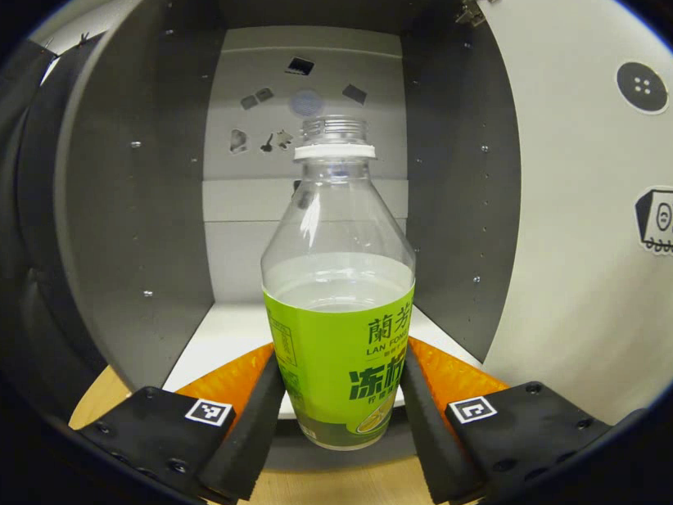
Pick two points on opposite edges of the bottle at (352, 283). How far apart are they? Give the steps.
True size ≈ 5.8 cm
Edge pixels: (262, 274), (413, 290)
Apparent size = √((413 − 262)² + (290 − 274)²) = 152 px
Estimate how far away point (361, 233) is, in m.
0.093
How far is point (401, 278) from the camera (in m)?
0.093
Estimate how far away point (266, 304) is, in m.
0.097
